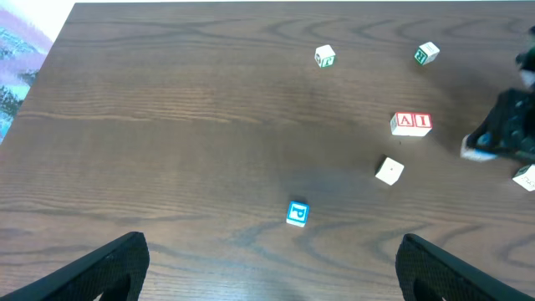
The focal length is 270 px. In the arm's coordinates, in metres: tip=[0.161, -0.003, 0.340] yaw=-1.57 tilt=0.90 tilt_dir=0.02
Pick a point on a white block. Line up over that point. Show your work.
White block: pixel (389, 171)
Where the gripper would land: (274, 272)
Gap right in the image: about 0.188 m
Gap up in the image: about 0.150 m
Image right, in the arm's axes = (cos(yaw), sin(yaw)) = (cos(-1.57), sin(-1.57)) = (0.001, -1.000)
Image up, in the arm's axes = (-sin(yaw), cos(yaw)) = (1.000, 0.001)
Move = gap right * image right + gap up * image up = 0.188 * (0.001, -1.000) + 0.150 * (1.000, 0.001) = (0.150, -0.188) m
Target = tip + move = (0.161, -0.003) + (0.150, -0.188) = (0.311, -0.191) m
Distance to move = sqrt(0.150^2 + (-0.188)^2) = 0.241 m
Lined up before moving (within 0.02 m)? 0.241 >= 0.02, so no
